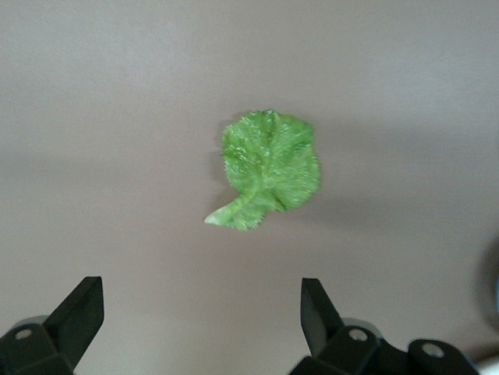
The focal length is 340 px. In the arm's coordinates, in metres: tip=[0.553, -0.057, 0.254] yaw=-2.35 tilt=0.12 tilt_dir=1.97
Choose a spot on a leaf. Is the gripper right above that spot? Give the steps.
Leaf: pixel (271, 166)
Where the gripper would land: (224, 176)
Error right in the image ≈ 0.056 m
Error up in the image ≈ 0.016 m
Image right, in the arm's axes = (cos(yaw), sin(yaw)) = (cos(-2.35), sin(-2.35)) = (-0.703, -0.711)
Image up, in the arm's axes = (-sin(yaw), cos(yaw)) = (0.711, -0.703)
Move = error right * image right + error up * image up = 0.056 * (-0.703, -0.711) + 0.016 * (0.711, -0.703) = (-0.028, -0.051) m
New position = tip + move = (0.553, -0.057) + (-0.028, -0.051) = (0.525, -0.108) m
Distance to move = sqrt((-0.028)^2 + (-0.051)^2) = 0.058 m
Lined up (within 0.02 m)? 0.058 >= 0.02, so no
